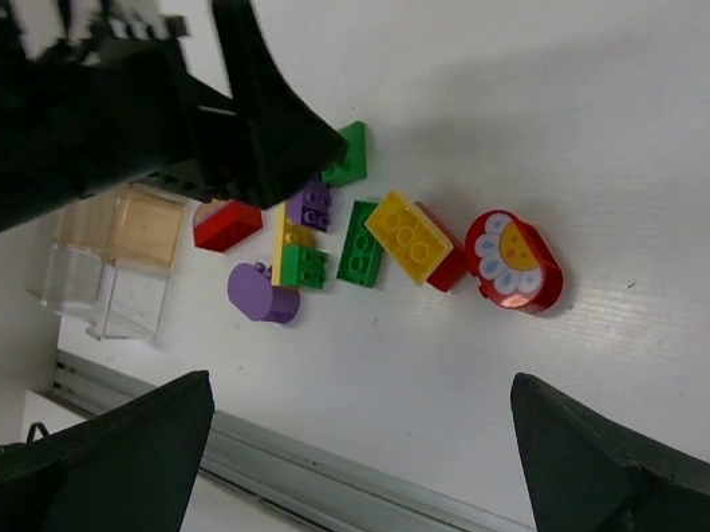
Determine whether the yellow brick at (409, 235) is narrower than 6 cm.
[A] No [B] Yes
B

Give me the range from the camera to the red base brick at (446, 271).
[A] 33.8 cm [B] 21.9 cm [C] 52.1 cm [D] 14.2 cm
A

